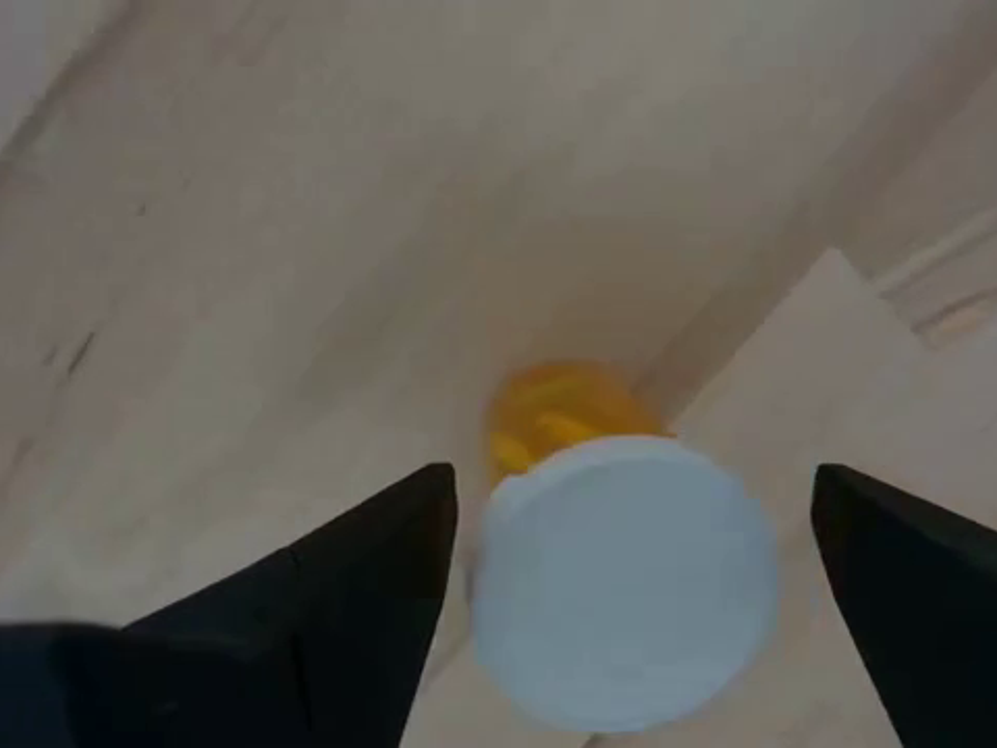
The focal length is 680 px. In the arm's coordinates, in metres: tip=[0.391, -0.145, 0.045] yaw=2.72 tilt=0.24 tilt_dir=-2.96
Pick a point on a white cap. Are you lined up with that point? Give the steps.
White cap: pixel (626, 584)
Spot straight below the gripper: (643, 497)
Offset right in the picture ≈ -0.007 m
Offset up in the picture ≈ -0.006 m
Picture right, in the arm's axes = (cos(yaw), sin(yaw)) = (cos(2.72), sin(2.72)) = (-0.912, 0.409)
Picture up, in the arm's axes = (-sin(yaw), cos(yaw)) = (-0.409, -0.912)
Move = offset right × picture right + offset up × picture up = -0.007 × (-0.912, 0.409) + (-0.006) × (-0.409, -0.912) = (0.009, 0.003) m
Target = tip + move = (0.391, -0.145) + (0.009, 0.003) = (0.400, -0.142) m
Distance to move = √(0.009² + 0.003²) = 0.009 m
Lined up (within 0.02 m)? 0.009 < 0.02, so yes
